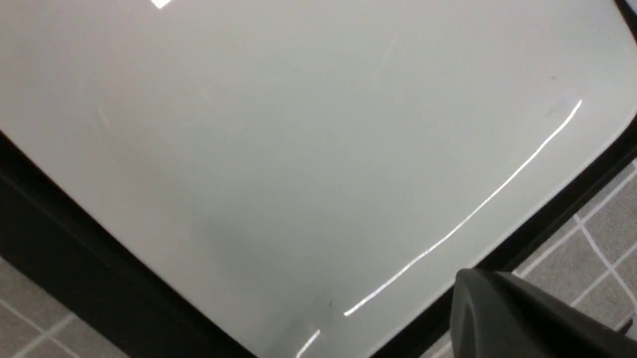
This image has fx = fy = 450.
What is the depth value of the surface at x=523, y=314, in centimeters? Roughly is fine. 9 centimeters.
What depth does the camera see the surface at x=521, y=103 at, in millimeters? 223 millimeters.
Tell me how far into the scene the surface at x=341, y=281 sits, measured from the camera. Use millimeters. 215 millimeters.
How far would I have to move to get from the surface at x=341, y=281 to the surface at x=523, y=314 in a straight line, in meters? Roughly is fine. 0.13 meters.
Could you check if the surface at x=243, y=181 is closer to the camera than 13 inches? Yep.
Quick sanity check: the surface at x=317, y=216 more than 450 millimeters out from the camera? Nope.
